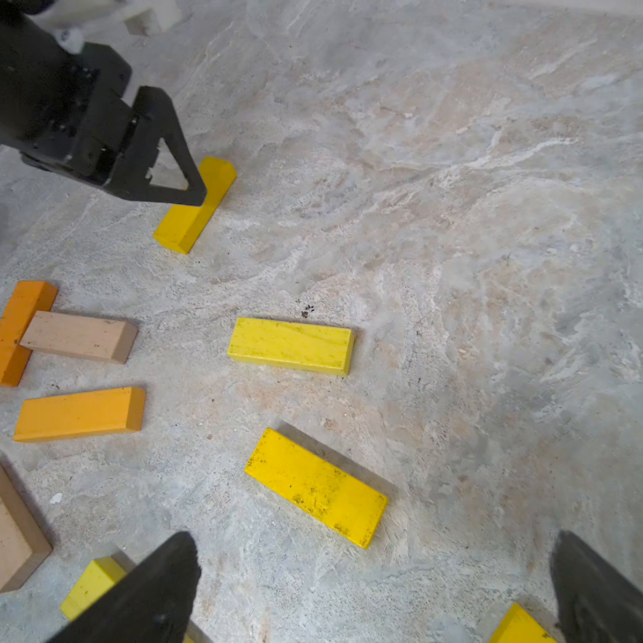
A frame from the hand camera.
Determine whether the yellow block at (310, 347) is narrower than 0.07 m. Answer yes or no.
Yes
